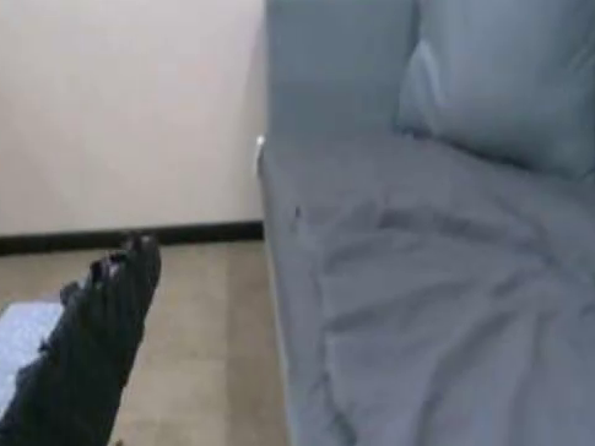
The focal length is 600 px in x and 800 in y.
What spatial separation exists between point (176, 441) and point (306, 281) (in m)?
0.453

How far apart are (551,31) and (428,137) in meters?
0.398

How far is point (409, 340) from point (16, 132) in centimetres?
151.9

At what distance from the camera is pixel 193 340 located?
140.1cm

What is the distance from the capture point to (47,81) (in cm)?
177.8

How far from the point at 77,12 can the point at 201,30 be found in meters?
0.336

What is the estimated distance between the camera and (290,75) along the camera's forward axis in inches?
66.47

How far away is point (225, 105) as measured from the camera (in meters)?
1.835

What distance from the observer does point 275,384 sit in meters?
1.238

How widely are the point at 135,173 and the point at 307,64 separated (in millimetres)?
576

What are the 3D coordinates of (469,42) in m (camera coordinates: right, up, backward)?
(0.394, 0.309, -1.348)

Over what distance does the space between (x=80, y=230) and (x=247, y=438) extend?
3.229 feet

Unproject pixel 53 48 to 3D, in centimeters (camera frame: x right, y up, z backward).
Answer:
(-67.4, 36.4, -176.5)

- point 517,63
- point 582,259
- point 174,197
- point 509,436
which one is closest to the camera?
point 509,436

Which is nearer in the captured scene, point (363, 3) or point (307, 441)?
point (307, 441)

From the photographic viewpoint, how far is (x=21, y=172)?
5.948ft

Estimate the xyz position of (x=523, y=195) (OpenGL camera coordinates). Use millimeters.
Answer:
(396, 37, -1018)

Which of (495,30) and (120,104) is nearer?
(495,30)

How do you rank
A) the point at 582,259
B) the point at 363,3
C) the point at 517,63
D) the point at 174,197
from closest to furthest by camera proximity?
1. the point at 582,259
2. the point at 517,63
3. the point at 363,3
4. the point at 174,197

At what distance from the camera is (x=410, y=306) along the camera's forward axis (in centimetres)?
67.5

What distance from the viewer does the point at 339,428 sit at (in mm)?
496

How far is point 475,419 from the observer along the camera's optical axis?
1.588 feet

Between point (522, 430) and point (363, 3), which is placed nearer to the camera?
point (522, 430)
